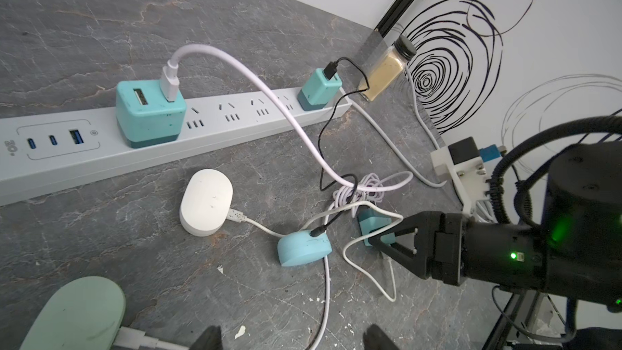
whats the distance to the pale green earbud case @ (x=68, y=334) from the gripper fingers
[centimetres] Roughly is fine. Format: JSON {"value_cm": 14}
